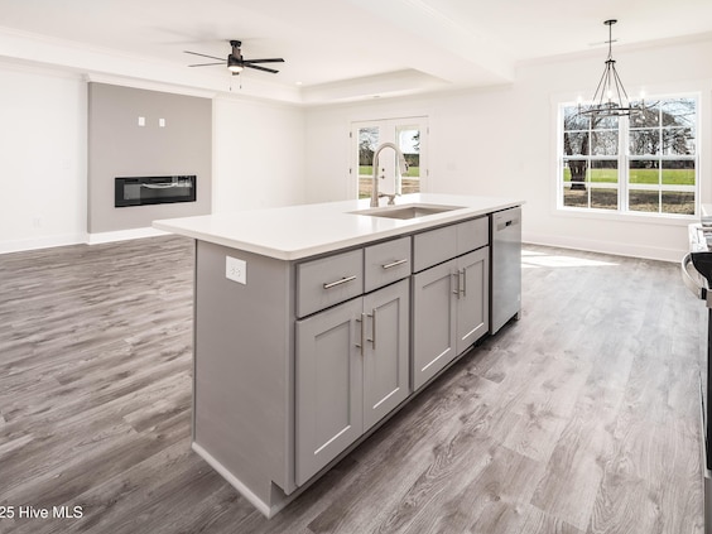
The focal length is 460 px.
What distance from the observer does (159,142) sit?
291 inches

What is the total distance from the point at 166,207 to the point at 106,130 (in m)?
1.41

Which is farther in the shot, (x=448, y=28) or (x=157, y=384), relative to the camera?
(x=448, y=28)

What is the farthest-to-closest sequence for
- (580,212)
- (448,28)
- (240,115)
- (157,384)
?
(240,115) > (580,212) > (448,28) > (157,384)

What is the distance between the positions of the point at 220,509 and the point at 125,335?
1973mm

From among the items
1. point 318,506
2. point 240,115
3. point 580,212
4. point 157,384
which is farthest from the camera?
point 240,115

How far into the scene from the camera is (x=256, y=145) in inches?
359

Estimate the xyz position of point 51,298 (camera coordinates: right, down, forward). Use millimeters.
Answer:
(-2591, 269, 4032)

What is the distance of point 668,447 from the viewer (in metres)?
1.85

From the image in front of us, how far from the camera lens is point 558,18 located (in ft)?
15.7

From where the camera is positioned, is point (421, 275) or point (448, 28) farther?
point (448, 28)

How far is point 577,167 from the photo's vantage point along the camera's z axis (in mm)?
6499

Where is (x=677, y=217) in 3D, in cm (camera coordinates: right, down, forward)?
(398, -61, 559)

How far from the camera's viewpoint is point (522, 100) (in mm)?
6713

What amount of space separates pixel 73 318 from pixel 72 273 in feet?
5.81

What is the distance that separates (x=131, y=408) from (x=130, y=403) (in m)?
0.05

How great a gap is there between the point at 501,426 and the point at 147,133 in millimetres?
7014

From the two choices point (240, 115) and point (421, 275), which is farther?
point (240, 115)

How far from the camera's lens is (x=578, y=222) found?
639 centimetres

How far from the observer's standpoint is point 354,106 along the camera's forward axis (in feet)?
29.9

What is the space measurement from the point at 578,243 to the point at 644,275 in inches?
63.1

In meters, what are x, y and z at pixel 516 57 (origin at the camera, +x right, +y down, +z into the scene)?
(2.25, -2.93, 6.38)

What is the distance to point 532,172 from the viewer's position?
22.1ft
